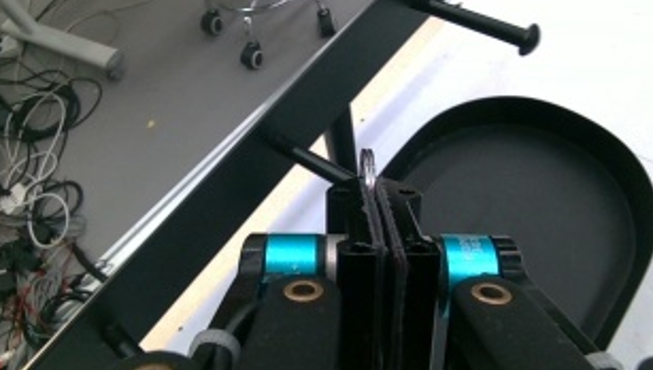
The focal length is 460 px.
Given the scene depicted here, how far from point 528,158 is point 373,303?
272 mm

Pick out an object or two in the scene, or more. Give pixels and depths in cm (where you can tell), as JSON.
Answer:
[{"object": "short pegs", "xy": [307, 158], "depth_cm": 13.0}, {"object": "thin metal ring", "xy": [369, 166]}]

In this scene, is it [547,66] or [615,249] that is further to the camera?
[547,66]

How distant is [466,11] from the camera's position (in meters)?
0.140

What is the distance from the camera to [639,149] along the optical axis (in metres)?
0.309

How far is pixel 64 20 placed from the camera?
1.650 metres

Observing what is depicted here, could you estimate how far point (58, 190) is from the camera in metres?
1.285

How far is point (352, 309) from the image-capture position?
82 millimetres

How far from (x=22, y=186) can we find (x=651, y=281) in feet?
4.955

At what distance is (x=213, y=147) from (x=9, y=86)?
0.835 m

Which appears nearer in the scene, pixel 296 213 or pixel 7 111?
pixel 296 213

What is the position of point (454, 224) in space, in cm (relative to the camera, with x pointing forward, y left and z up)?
(30.3, -8.4, -2.6)

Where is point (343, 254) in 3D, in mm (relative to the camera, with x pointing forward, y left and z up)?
(83, -3, -12)

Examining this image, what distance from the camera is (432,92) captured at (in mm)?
362

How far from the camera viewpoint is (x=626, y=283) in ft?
0.867

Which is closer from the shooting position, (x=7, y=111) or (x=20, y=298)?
(x=20, y=298)

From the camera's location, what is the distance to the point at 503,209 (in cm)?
30.3

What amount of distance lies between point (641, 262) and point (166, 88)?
1.360 meters
